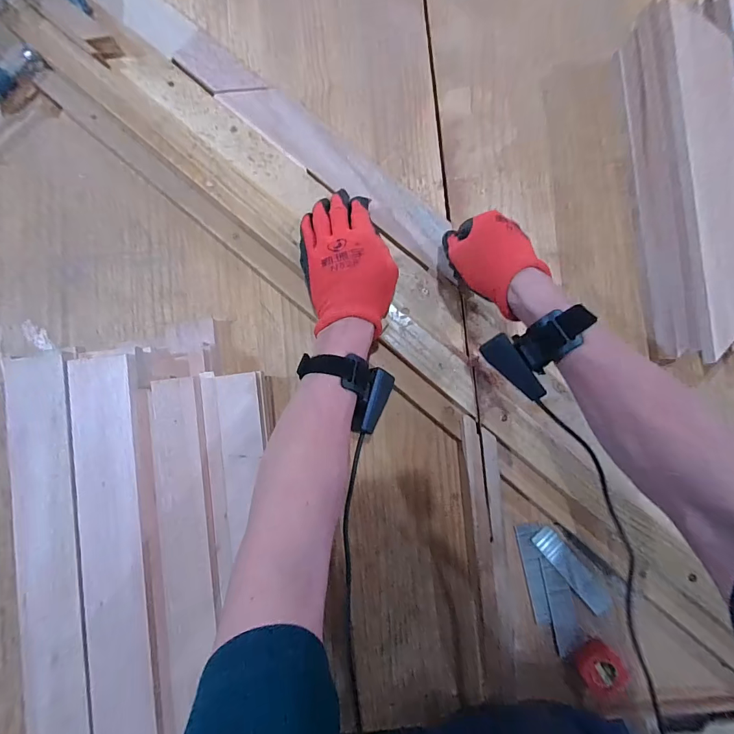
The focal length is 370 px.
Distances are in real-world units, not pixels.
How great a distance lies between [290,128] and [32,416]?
1.435ft

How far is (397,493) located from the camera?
0.45 m

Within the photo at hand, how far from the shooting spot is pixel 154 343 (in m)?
0.45

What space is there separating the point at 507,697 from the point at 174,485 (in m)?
0.43

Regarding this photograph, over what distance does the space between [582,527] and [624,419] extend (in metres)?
0.21

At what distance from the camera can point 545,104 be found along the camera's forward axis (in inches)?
18.86

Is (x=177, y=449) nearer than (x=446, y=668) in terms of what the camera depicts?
Yes

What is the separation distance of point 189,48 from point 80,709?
75.3cm

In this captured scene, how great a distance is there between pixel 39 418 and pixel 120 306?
167mm

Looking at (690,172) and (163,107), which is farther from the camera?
(163,107)

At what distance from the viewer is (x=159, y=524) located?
377 millimetres

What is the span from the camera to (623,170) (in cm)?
48.0

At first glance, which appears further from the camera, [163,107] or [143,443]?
[163,107]

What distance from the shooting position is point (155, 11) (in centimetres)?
48.7

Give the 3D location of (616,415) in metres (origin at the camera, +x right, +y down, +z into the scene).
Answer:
(0.194, 0.038, 0.290)

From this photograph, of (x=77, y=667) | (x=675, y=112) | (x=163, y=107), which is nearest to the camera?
(x=77, y=667)

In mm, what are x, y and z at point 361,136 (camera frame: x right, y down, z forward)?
(-7, -298, 482)

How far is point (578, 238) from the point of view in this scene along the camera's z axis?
0.47 metres

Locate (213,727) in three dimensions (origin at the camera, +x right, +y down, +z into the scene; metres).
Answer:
(-0.084, 0.198, 0.204)

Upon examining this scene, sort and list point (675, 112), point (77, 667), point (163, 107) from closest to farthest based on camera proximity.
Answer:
point (77, 667)
point (675, 112)
point (163, 107)

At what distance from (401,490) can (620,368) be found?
27.2 cm

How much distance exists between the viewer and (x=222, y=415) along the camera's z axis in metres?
0.40

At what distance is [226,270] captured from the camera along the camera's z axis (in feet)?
1.56
